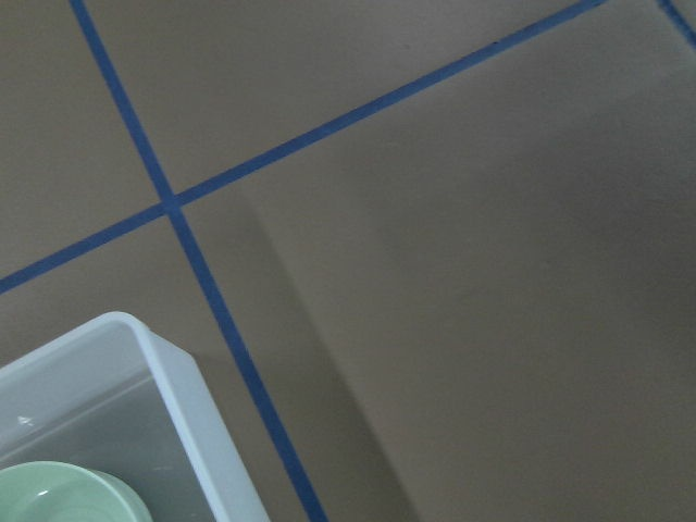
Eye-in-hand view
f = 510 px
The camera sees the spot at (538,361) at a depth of 32.4cm.
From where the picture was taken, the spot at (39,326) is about 32.6cm away.
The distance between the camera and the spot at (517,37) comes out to 37.9cm.
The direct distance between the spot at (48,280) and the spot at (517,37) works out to 37.4cm.
